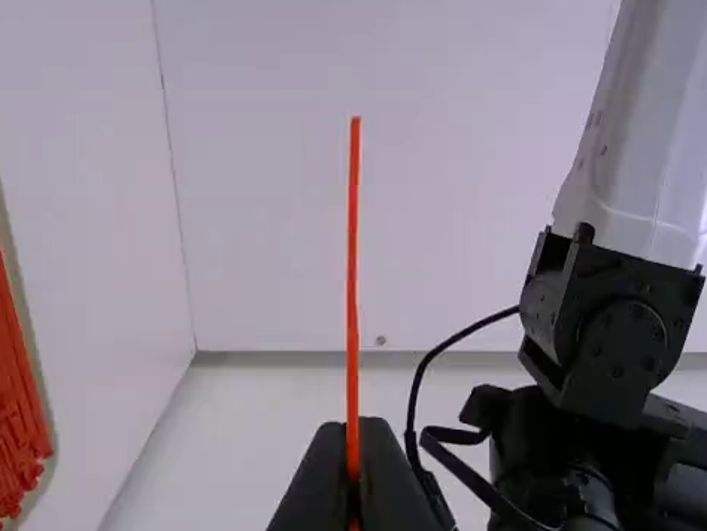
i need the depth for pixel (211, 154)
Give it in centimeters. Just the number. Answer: 83.4
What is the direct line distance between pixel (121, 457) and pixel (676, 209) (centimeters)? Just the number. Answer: 65.1
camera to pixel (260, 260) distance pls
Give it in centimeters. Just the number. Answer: 90.0
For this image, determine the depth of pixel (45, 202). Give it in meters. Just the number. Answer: 0.519
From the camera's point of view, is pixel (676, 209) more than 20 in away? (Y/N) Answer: N.
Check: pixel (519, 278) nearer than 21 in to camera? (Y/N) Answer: N.
